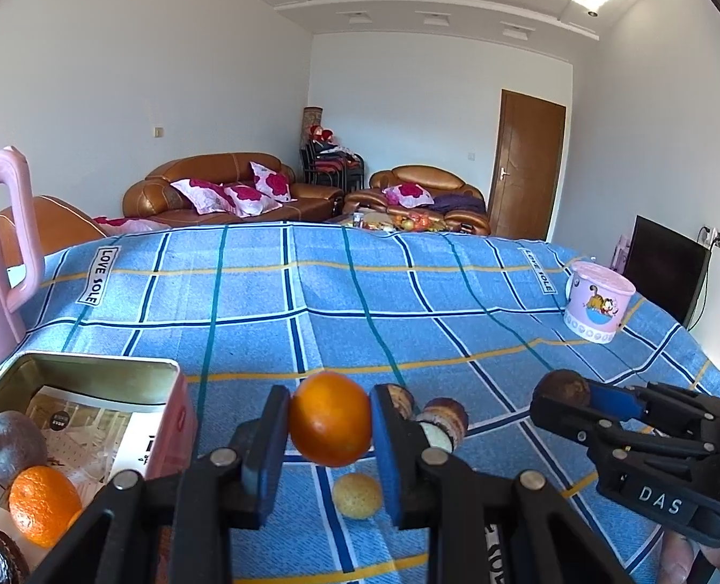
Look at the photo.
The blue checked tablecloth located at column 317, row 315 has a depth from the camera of 31.3 centimeters.
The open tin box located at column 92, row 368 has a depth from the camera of 16.4 centimeters.
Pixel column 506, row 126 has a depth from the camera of 355.1 centimeters.
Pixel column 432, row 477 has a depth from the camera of 7.0 centimeters.
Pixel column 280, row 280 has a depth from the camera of 35.4 centimeters.
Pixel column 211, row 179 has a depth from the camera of 241.9 centimeters.
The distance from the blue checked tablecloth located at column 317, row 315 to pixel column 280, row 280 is 7.1 centimeters.
